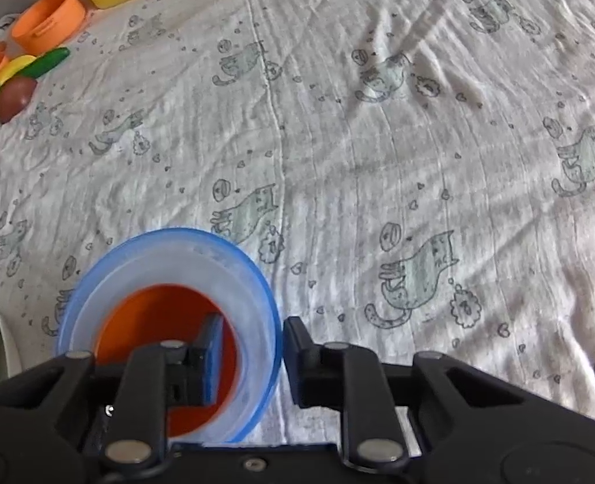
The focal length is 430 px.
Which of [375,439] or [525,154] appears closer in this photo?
[375,439]

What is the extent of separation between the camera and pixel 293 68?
27.4 centimetres

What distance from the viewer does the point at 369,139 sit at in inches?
9.11

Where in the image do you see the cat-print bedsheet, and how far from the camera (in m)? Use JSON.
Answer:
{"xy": [351, 129], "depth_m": 0.238}

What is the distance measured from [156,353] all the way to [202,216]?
0.491ft

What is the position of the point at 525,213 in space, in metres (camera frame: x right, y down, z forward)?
(0.112, -0.012, 0.189)

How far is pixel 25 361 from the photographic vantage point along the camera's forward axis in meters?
0.220

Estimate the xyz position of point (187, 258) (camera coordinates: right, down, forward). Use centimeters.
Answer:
(-4.1, 0.6, 15.7)

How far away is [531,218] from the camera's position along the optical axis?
187 mm

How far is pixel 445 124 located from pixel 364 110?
0.160 feet

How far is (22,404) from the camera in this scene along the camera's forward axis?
68 mm

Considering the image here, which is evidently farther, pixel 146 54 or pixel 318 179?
pixel 146 54

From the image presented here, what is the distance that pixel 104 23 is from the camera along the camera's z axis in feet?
1.210

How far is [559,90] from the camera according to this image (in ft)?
0.698

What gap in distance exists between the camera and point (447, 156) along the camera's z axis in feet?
0.698

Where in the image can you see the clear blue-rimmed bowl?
(167,332)

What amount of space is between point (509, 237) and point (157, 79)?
0.268 metres

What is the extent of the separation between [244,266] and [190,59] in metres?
0.220

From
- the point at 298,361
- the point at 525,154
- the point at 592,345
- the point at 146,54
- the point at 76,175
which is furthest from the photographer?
the point at 146,54
